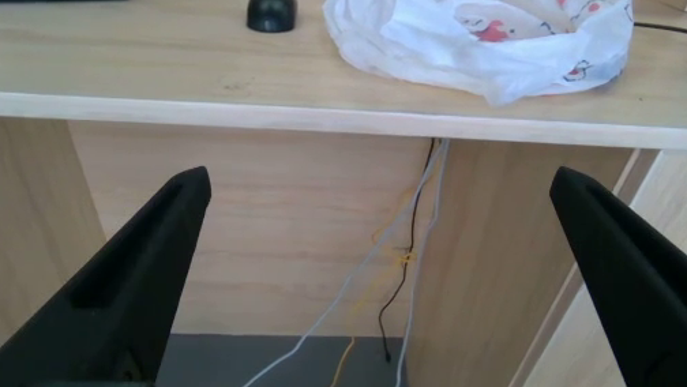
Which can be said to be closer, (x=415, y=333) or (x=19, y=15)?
(x=19, y=15)

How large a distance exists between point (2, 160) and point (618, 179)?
0.80 metres

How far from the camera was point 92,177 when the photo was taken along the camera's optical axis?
88.8cm

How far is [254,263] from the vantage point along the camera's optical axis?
3.405ft

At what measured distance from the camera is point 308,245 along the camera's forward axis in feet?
3.28

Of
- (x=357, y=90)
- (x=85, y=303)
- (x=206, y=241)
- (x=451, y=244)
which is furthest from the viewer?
(x=206, y=241)

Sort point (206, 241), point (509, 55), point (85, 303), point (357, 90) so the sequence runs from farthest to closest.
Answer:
point (206, 241) > point (357, 90) > point (509, 55) > point (85, 303)

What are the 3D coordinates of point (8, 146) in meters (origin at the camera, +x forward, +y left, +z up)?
(0.671, 0.509, 0.071)

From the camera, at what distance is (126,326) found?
76 mm

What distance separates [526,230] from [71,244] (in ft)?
2.62

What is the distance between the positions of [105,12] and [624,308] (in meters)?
0.52

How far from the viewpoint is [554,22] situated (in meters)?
0.47

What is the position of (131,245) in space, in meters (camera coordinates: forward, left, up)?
(0.094, 0.045, -0.011)

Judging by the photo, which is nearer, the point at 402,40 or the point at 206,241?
the point at 402,40

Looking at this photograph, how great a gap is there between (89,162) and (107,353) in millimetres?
923

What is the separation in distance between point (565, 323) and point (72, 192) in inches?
33.22

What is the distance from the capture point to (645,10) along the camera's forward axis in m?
0.60

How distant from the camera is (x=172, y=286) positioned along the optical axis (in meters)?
0.10

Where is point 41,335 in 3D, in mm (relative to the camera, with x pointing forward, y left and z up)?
(70, 48, -23)

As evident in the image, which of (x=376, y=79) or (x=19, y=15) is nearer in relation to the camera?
(x=376, y=79)

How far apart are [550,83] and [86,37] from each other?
0.40 m

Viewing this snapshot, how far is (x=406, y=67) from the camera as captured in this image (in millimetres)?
349

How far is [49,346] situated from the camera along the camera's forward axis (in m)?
0.07
